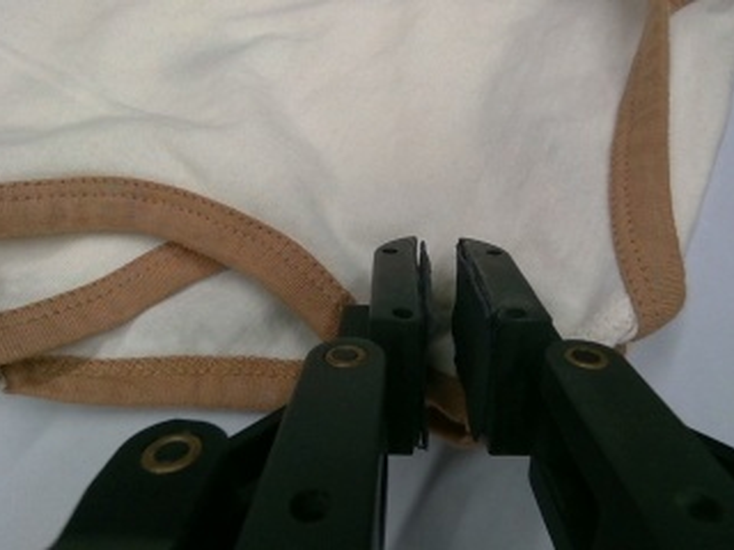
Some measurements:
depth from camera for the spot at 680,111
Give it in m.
around 0.131 metres
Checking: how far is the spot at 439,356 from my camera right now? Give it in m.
around 0.096 metres
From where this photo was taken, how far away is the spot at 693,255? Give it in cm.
around 11.6 centimetres
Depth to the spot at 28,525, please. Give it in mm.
around 99 millimetres
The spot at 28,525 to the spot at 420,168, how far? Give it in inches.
around 4.4 inches
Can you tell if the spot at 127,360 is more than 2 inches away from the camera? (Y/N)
Y
